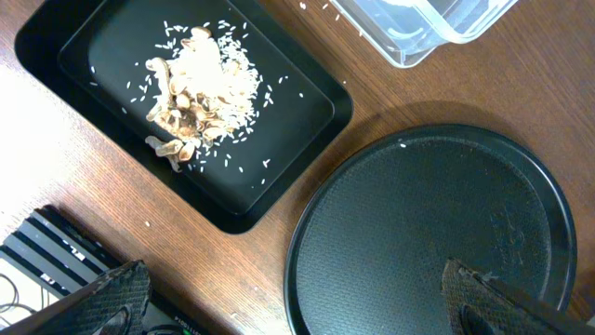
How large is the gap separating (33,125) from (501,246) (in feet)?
1.824

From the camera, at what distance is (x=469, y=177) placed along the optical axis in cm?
36.4

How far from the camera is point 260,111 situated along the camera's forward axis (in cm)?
32.9

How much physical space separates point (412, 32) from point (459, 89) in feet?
0.299

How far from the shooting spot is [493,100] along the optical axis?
0.359m

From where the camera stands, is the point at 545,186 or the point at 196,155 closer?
the point at 196,155

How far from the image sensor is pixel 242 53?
32.0 cm

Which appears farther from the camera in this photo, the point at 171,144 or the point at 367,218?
the point at 367,218

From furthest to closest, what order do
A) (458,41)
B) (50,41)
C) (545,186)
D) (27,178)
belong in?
(545,186)
(27,178)
(50,41)
(458,41)

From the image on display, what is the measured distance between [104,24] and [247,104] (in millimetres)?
164

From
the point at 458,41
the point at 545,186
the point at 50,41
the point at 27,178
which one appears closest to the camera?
the point at 458,41

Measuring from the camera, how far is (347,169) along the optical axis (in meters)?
0.337

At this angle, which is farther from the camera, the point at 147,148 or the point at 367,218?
the point at 367,218

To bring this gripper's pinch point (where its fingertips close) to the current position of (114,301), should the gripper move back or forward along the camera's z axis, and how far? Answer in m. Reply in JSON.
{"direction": "back", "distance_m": 0.018}

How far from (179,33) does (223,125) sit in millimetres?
103

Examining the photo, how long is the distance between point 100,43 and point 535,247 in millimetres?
563

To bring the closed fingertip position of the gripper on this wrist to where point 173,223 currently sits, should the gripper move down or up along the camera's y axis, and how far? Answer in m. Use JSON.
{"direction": "down", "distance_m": 0.028}

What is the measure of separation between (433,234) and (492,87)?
190mm

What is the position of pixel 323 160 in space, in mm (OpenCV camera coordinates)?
(29, -9, 345)

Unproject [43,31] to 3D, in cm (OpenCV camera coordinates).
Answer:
(-23.6, -12.6, 27.6)

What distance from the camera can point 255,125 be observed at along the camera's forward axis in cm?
33.1

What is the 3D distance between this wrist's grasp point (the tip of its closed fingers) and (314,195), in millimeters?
234

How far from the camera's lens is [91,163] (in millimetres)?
318

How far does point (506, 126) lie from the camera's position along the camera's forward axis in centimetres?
36.5

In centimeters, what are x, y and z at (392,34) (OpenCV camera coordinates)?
(10.3, -14.5, 32.7)

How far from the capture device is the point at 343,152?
0.346 metres

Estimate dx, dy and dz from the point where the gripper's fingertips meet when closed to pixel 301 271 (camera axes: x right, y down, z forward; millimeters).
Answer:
(5, 87, 259)
